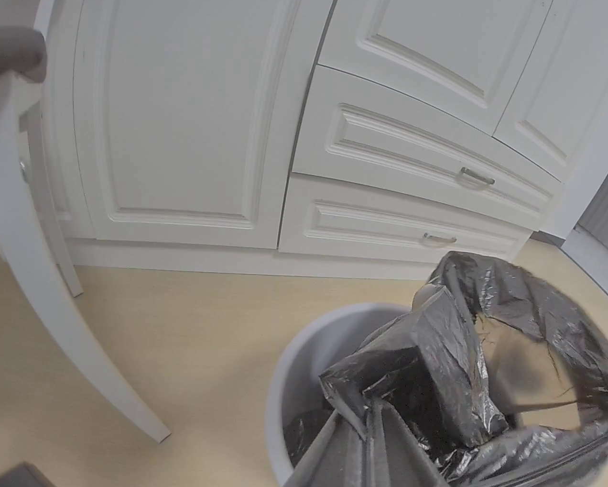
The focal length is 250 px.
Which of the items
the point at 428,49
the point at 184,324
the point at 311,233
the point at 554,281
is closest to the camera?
the point at 428,49

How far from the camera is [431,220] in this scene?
1.784 feet

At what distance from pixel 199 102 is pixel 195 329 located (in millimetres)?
388

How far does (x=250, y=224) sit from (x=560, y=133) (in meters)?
0.813

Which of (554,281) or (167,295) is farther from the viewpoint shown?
(554,281)

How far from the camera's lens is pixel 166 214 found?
0.474 meters

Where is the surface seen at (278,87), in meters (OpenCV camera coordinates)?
(-0.049, -0.245, 0.368)

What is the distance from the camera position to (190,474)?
245 millimetres

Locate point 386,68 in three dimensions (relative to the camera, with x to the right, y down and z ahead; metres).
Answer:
(0.121, -0.296, 0.356)

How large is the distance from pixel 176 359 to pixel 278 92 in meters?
0.466

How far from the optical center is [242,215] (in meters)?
0.496

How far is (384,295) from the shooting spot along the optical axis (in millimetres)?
609

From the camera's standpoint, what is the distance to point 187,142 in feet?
1.319

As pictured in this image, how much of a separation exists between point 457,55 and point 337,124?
0.261 metres

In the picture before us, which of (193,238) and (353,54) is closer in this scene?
(353,54)

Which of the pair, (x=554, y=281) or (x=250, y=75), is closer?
(x=250, y=75)

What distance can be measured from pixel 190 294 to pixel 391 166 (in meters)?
0.487

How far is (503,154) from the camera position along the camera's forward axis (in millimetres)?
437

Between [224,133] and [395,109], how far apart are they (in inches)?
11.39

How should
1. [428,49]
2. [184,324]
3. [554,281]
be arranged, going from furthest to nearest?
[554,281] > [184,324] > [428,49]

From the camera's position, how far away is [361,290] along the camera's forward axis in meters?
0.613

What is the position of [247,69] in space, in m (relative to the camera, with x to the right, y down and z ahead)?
(-0.096, -0.266, 0.348)

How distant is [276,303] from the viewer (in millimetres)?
537
